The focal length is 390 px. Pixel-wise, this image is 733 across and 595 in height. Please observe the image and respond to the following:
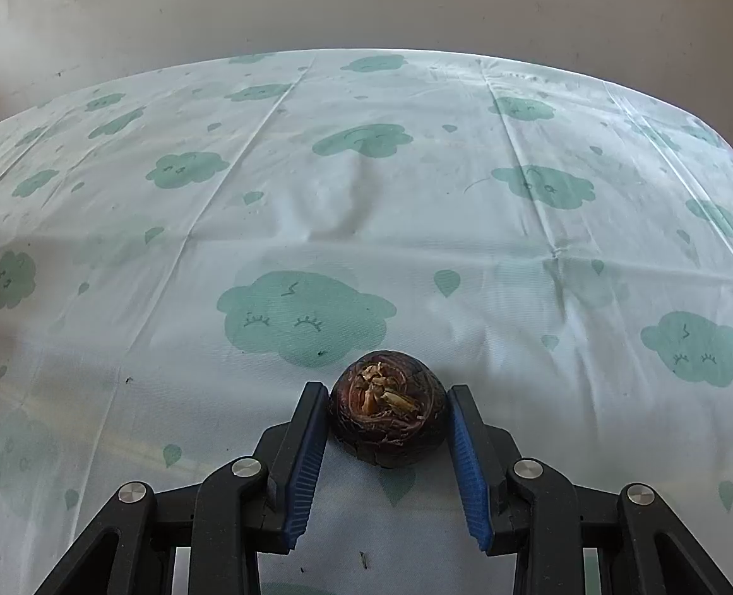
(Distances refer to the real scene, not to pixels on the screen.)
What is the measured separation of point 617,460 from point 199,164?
27.8 centimetres

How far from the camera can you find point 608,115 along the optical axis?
29.6 centimetres

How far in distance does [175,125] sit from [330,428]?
0.293 meters

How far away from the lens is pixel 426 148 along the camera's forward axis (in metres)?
0.235

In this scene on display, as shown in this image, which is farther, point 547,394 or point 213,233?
point 213,233

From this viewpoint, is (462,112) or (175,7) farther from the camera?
(175,7)

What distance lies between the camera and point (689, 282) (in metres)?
0.161

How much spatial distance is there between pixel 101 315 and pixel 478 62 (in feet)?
1.363

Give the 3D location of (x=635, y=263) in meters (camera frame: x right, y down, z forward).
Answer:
(0.141, -0.018, 0.169)

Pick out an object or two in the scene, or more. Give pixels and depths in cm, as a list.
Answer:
- dark brown round fruit (386, 415): 10.6 cm

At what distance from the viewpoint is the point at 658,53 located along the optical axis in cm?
56.5

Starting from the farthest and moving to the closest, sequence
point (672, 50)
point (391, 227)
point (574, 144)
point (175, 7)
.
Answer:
point (175, 7) > point (672, 50) > point (574, 144) > point (391, 227)

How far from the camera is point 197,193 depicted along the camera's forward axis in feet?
0.689

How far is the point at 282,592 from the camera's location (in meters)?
0.088

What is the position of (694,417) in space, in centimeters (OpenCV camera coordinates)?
(13.7, 5.1, 11.4)

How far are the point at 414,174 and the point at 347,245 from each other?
7.0 cm

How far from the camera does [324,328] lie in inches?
5.87

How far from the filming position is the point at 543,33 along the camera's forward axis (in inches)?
24.76
